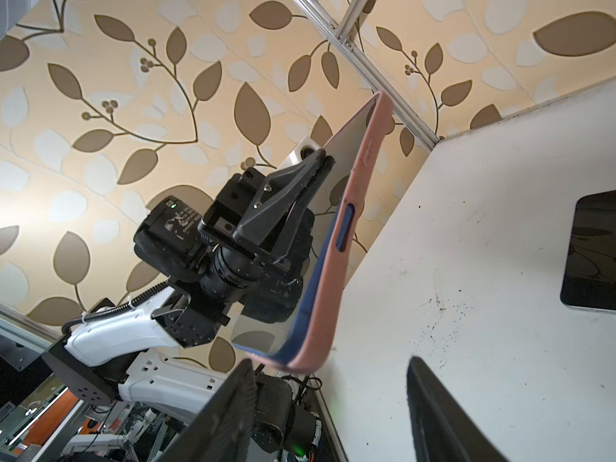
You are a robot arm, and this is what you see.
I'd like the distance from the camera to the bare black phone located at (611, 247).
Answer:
25.4 centimeters
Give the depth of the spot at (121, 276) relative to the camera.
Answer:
68.9 centimeters
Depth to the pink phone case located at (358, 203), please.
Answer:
10.6 centimeters
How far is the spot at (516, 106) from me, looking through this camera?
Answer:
55.2 centimeters
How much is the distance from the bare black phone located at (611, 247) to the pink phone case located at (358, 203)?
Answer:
34.6 centimeters
